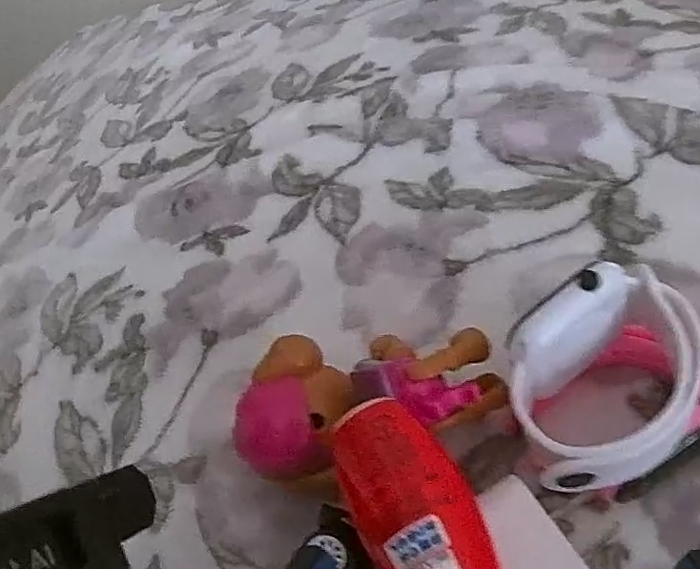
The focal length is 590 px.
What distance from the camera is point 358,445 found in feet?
0.44

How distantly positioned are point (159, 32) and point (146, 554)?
511 millimetres

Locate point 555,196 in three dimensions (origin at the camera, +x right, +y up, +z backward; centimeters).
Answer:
(8.0, 3.7, -22.4)

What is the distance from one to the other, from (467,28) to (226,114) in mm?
156

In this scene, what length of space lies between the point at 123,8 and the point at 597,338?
30.15 inches

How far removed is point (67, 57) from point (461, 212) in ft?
2.07

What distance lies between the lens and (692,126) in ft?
0.69

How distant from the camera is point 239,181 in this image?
28.7cm

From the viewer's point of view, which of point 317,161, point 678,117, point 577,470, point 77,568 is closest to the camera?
point 77,568

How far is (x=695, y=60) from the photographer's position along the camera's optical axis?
0.26 metres

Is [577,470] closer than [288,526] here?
Yes

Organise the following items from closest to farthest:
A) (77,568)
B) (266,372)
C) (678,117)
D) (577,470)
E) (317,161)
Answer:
(77,568) < (577,470) < (266,372) < (678,117) < (317,161)

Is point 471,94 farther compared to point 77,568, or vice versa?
point 471,94

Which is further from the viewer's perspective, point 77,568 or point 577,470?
point 577,470

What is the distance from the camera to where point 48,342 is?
0.906 ft

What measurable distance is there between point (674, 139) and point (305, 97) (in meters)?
0.21

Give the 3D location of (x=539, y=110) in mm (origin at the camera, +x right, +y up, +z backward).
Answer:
(81, 82, -250)

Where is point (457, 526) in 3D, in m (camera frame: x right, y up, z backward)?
(0.021, -0.050, -0.113)

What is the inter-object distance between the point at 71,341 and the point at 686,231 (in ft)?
0.91

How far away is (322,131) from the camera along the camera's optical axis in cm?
30.4

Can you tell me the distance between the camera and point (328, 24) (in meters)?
0.40

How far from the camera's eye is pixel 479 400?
5.78 inches

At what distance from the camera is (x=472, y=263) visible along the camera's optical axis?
0.706ft
